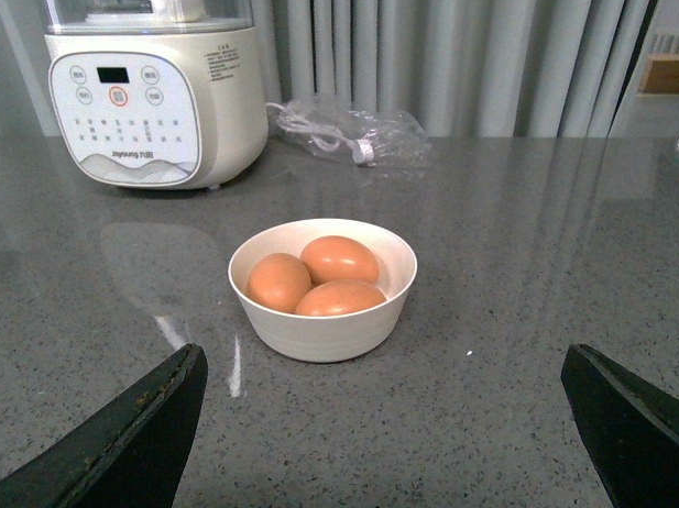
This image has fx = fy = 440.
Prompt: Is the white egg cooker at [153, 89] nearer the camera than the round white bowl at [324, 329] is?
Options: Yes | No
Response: No

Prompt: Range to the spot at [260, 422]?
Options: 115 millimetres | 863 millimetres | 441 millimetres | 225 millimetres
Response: 225 millimetres

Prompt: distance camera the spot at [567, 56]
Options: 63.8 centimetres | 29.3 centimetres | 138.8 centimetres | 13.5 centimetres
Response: 63.8 centimetres

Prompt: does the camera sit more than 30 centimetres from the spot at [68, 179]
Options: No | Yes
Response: Yes

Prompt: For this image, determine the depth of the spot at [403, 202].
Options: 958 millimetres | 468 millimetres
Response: 468 millimetres

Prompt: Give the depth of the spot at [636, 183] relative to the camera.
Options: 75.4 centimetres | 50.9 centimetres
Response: 50.9 centimetres

